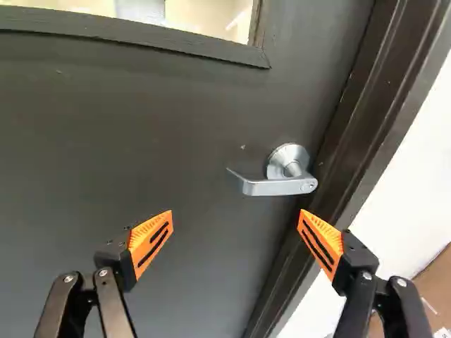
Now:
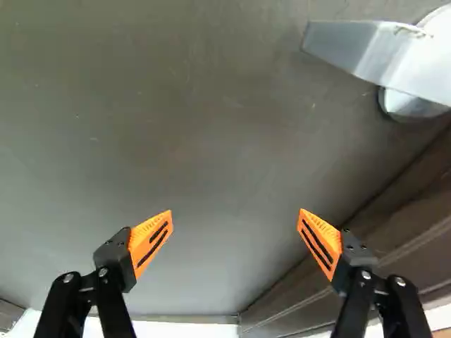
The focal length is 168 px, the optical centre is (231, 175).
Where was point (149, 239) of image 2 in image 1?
on the gripper
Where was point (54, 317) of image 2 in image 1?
on the gripper
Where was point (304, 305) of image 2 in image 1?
[274, 294]
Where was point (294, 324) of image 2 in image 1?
[273, 313]
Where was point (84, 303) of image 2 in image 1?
on the gripper
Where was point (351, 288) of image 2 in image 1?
on the gripper
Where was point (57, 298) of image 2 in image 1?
on the gripper
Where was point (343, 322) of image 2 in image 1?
on the gripper
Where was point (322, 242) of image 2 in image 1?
on the gripper
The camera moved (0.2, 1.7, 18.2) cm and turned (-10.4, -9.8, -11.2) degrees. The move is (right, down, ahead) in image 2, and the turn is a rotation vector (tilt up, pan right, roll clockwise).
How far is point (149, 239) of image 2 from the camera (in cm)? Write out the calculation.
Same point in image 1: it moves with the camera, so can't triangulate
Depth by eye ≈ 14.1 cm
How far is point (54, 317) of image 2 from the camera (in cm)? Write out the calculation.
Same point in image 1: it moves with the camera, so can't triangulate
Depth by eye ≈ 7.8 cm
